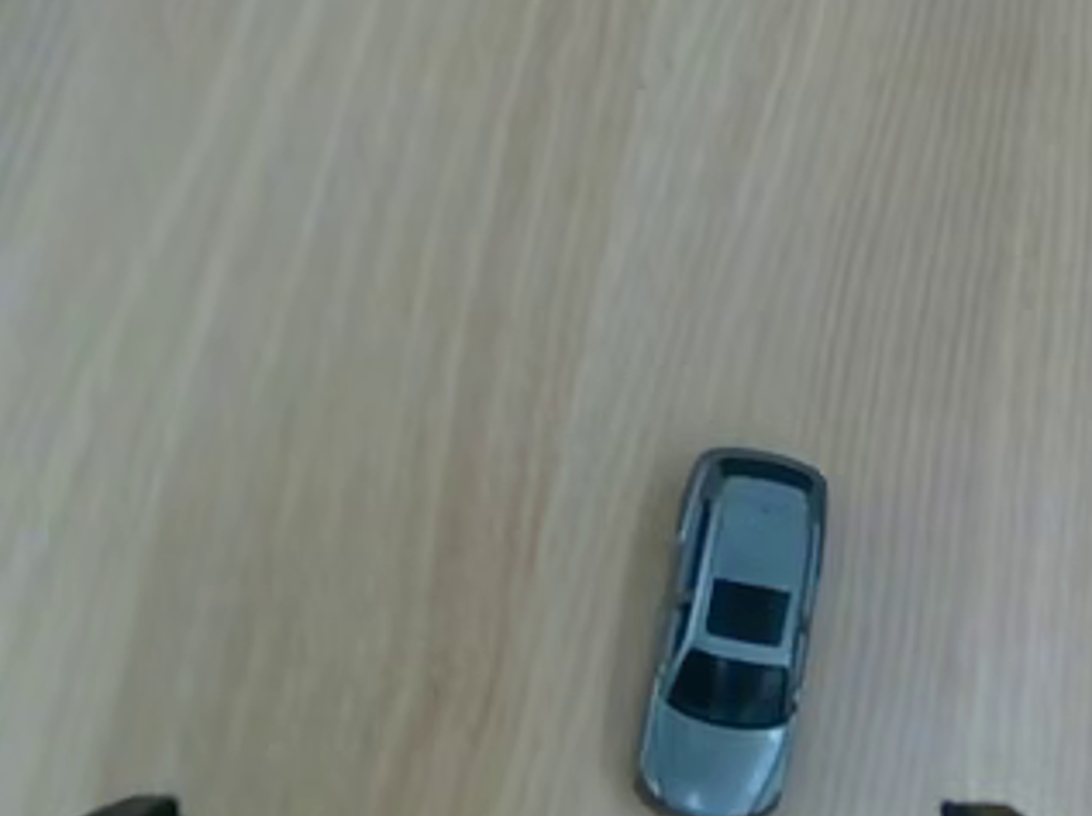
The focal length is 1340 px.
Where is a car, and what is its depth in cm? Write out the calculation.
Location: (752, 518)
Edge pixels: (667, 627), (806, 651)
Apparent size = sqrt((806 - 667)^2 + (651 - 627)^2) = 141 px
Actual size ≈ 2.4 cm
Depth = focal length * actual size / apparent size = 1340 * 2.4 / 141 = 22.8 cm
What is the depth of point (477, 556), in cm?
24.4
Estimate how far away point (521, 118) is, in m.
0.265
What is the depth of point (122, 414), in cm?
23.5
